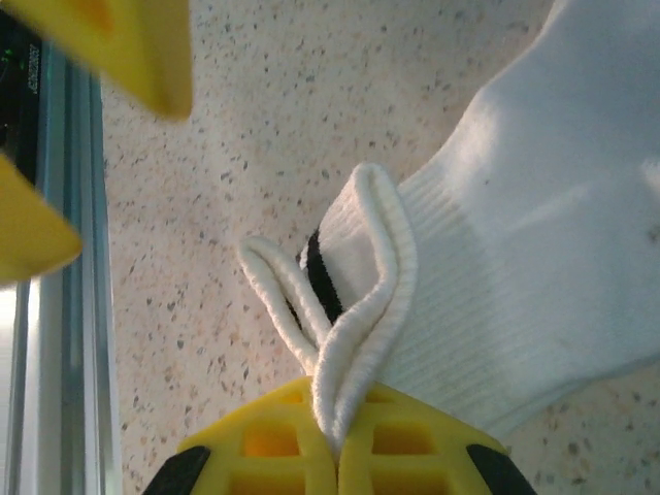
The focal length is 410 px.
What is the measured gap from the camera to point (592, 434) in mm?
95

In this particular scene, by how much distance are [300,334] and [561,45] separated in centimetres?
11.5

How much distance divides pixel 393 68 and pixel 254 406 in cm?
13.1

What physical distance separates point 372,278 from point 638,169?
7.3 cm

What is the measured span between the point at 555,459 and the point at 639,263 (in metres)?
0.051

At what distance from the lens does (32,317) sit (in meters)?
0.194

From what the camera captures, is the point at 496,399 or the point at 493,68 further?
the point at 493,68

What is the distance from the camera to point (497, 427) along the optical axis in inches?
3.88

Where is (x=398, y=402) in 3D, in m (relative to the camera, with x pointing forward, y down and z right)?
(0.077, 0.029, 0.013)

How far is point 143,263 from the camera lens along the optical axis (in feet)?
0.573

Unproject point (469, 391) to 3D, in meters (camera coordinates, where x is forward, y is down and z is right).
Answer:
(0.098, 0.034, 0.034)

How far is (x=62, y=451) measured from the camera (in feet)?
0.569

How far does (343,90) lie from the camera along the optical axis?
159 millimetres

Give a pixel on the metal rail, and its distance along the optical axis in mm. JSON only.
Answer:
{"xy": [52, 309], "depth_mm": 195}

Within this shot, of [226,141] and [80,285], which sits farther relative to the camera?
[80,285]

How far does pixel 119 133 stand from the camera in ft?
0.698

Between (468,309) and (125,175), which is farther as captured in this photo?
(125,175)

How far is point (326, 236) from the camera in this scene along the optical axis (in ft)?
0.358
